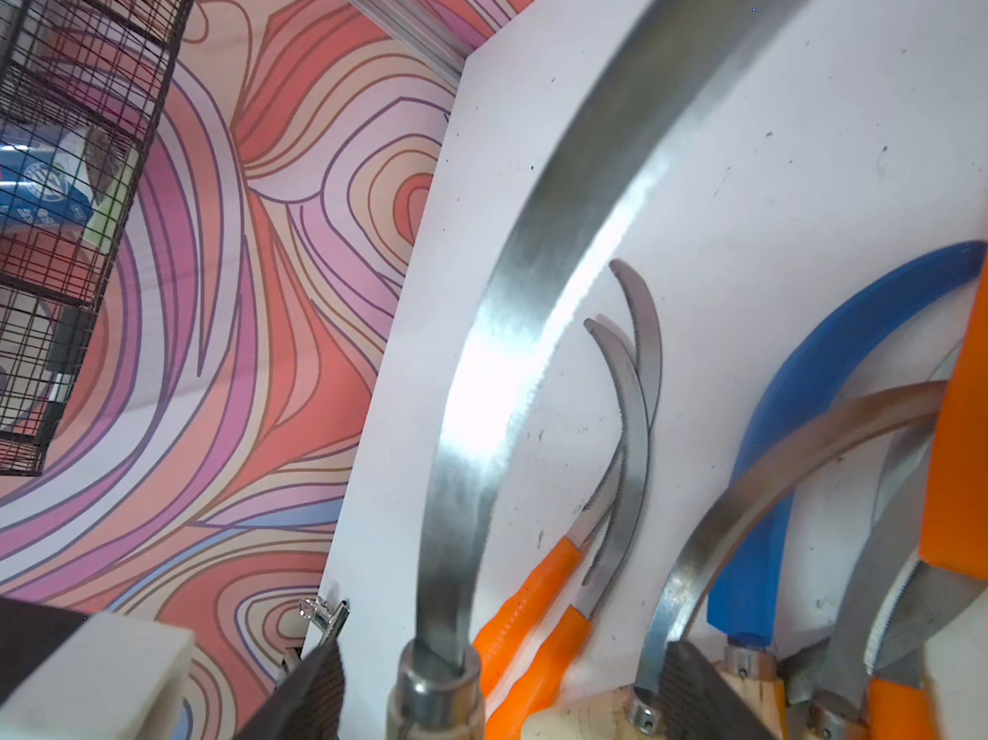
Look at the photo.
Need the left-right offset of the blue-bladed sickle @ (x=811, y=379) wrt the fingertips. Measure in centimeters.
12.4 cm right.
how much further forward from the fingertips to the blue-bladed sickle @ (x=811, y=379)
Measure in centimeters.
Approx. 12.0 cm.
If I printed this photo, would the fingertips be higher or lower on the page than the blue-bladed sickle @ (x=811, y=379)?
Lower.
